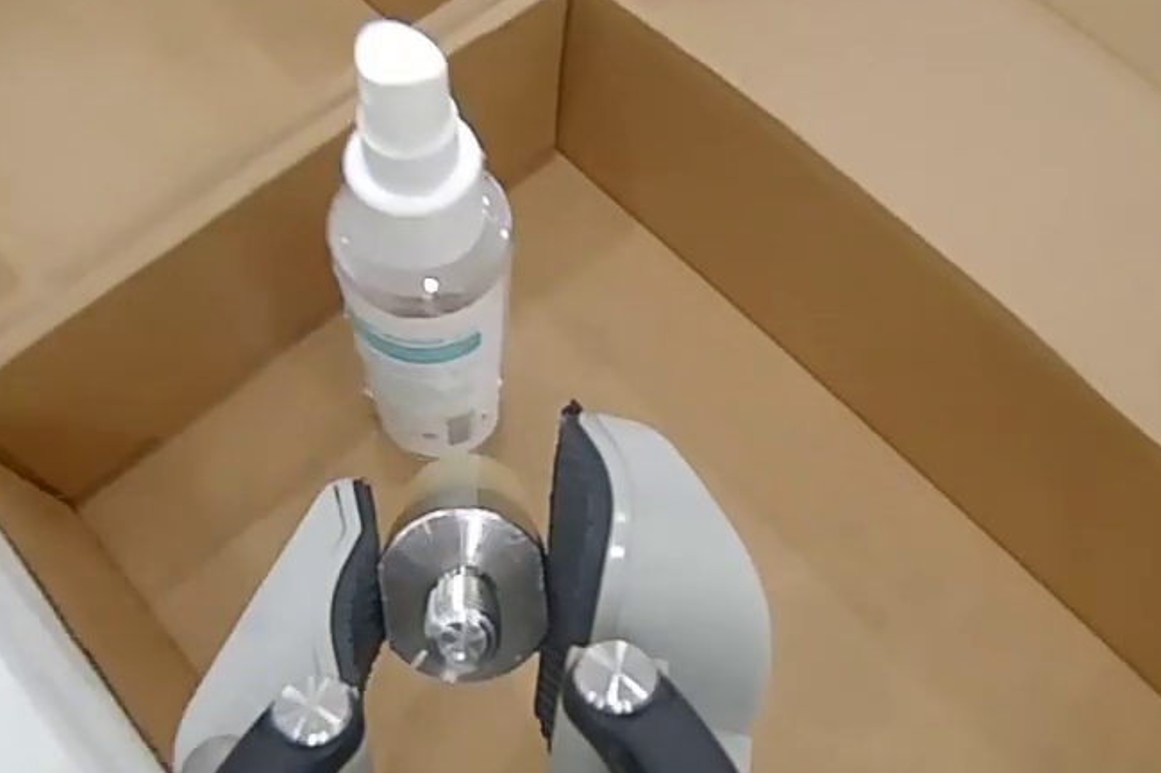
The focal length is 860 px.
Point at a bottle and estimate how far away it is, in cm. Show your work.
Location: (418, 227)
Endpoints: (329, 239), (511, 239)
Size in the image = 511 - 329 = 182 px
Physical size: about 3.7 cm
Depth = focal length * physical size / size in the image = 860 * 3.7 / 182 = 17.5 cm
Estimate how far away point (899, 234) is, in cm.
21.5
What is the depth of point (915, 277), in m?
0.22
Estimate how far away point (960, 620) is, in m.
0.24
